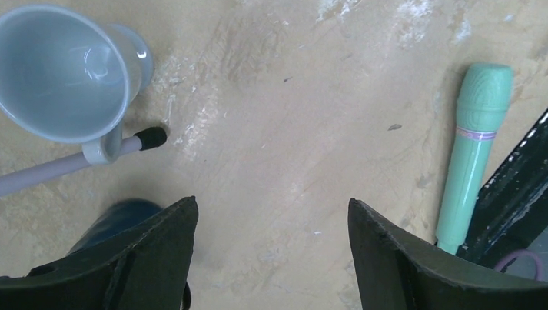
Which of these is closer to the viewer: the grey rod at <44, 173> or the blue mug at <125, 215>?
the grey rod
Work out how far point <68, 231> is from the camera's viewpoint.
36.0 cm
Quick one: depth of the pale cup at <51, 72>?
24.3 cm
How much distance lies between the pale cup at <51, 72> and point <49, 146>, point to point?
11.1 cm
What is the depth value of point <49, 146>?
32.5 cm
